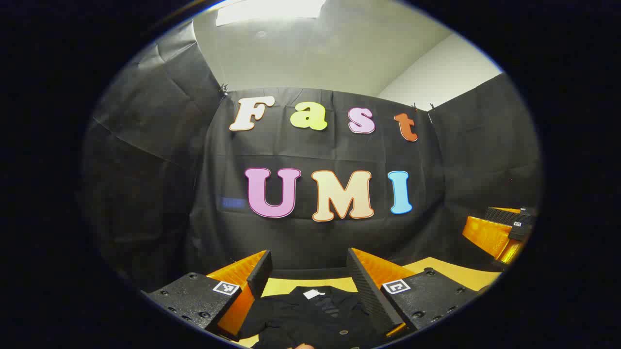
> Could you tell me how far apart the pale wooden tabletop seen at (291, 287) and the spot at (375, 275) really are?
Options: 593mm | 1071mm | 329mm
593mm
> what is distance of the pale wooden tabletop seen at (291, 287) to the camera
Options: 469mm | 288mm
469mm
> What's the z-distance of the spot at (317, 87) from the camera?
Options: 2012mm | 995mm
2012mm
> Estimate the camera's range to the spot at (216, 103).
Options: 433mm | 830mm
830mm
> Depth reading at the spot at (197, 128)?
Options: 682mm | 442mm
682mm
